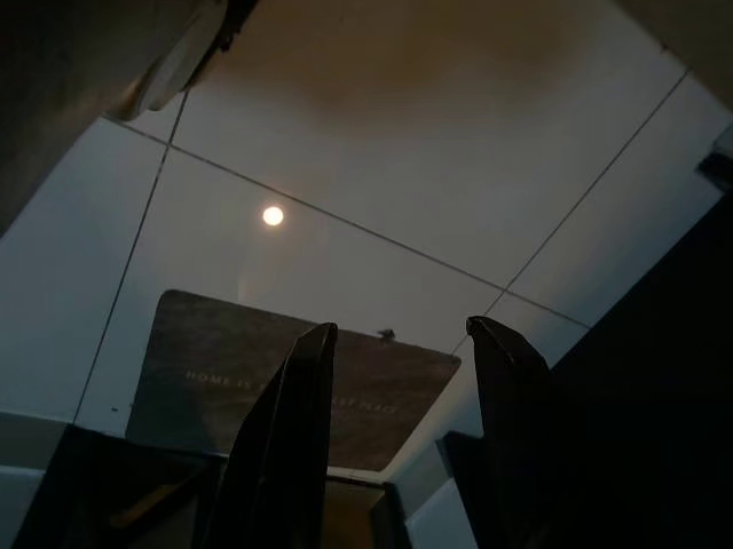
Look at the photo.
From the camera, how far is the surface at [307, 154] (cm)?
62.9
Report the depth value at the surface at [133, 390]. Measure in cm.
82.5
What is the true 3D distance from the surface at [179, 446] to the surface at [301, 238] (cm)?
52.6
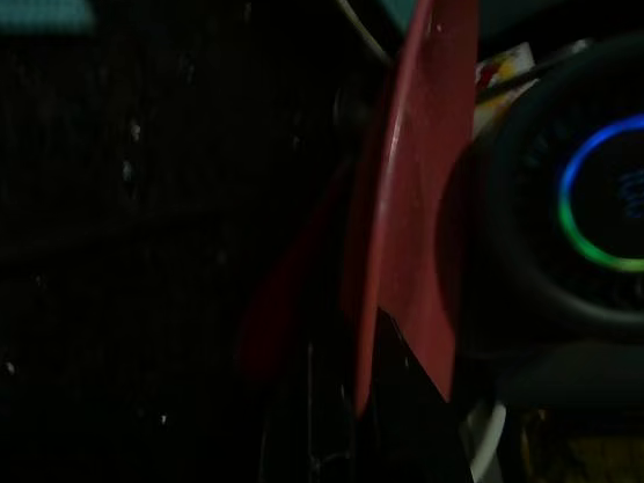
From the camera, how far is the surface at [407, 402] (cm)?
7.0
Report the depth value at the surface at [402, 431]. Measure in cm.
6.6
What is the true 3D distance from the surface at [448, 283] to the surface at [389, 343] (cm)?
11.9
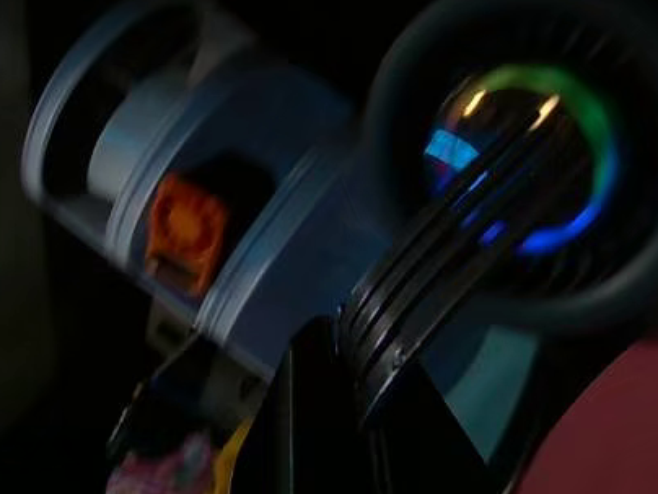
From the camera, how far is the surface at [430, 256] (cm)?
9.6
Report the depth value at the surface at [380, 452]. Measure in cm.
7.8
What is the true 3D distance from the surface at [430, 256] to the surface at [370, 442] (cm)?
2.9
